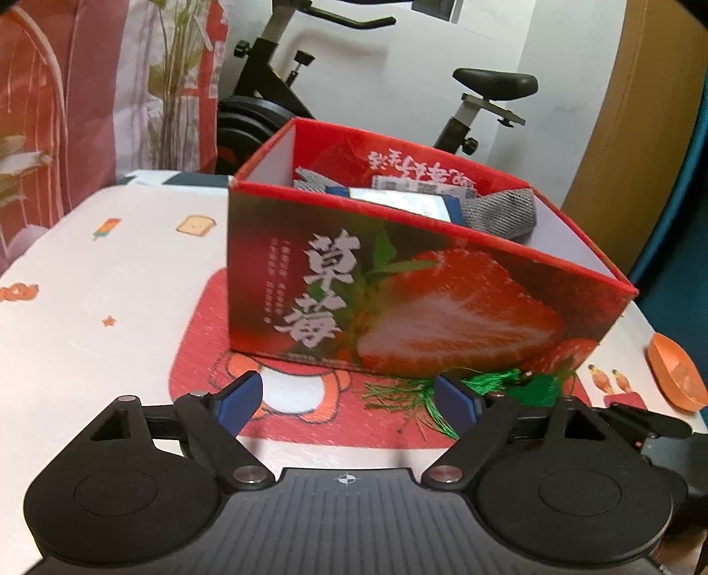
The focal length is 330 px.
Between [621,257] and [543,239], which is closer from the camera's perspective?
[543,239]

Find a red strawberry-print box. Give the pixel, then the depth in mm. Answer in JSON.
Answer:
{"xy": [398, 288], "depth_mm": 189}

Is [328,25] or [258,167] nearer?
[258,167]

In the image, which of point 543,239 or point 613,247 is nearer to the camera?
point 543,239

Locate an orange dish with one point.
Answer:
[677,376]

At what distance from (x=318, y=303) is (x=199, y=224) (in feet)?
0.773

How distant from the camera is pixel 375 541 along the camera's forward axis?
0.140ft

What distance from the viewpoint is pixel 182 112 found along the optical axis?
528mm

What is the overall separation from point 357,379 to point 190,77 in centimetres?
65.1

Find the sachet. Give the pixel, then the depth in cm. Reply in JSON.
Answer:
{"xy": [531, 389], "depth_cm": 20.2}

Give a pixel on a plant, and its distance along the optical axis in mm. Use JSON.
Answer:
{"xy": [177, 89], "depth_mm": 475}

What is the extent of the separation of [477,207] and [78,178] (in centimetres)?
50.8

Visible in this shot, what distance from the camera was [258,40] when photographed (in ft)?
2.131

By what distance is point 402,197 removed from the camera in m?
0.285

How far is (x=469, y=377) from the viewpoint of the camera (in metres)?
0.242

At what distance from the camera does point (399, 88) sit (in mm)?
964

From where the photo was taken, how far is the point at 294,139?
1.096ft

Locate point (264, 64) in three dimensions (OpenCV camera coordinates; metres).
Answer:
(-0.222, -0.617, 0.693)

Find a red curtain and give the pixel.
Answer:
(44, 111)

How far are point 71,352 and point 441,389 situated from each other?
0.255m

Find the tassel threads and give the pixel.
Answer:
(412, 394)

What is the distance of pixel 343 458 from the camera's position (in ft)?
0.614

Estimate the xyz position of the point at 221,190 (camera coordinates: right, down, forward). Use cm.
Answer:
(-18.5, -15.8, 44.1)
